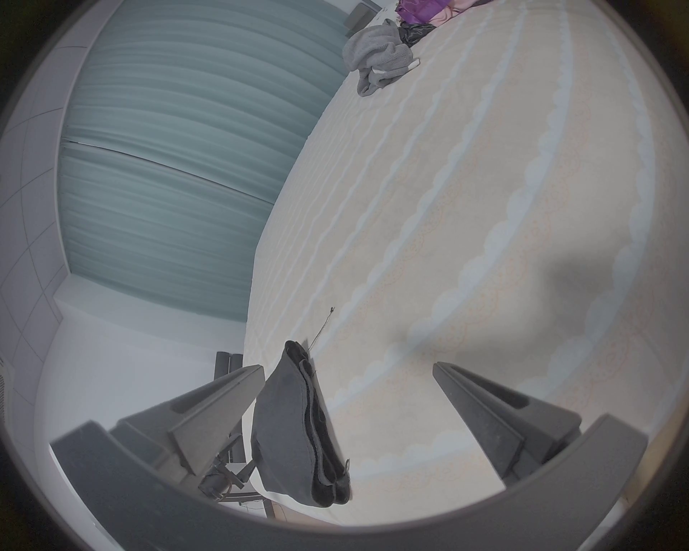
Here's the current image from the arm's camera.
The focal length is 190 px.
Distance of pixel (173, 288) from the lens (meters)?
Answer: About 1.629 meters
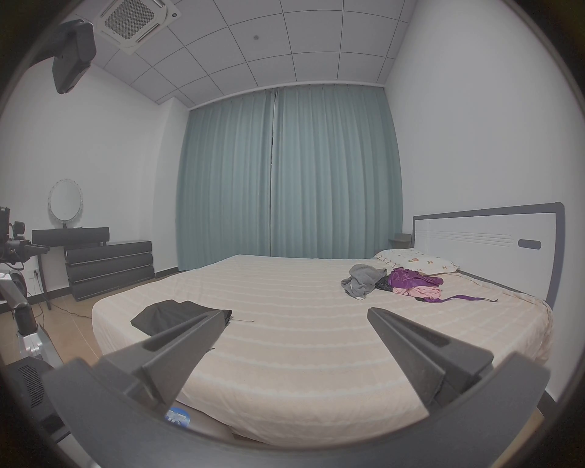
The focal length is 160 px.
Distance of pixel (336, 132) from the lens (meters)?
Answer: About 1.798 meters
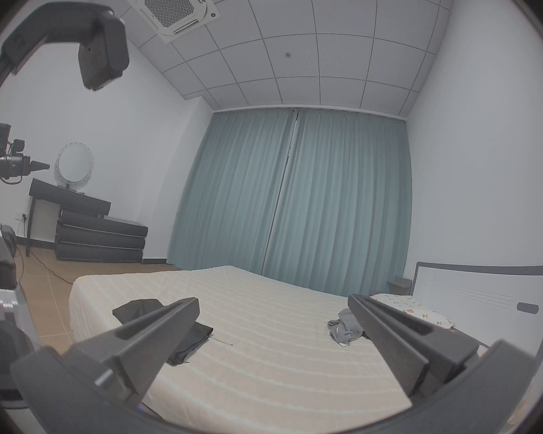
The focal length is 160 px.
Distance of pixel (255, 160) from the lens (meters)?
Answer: About 2.298 meters
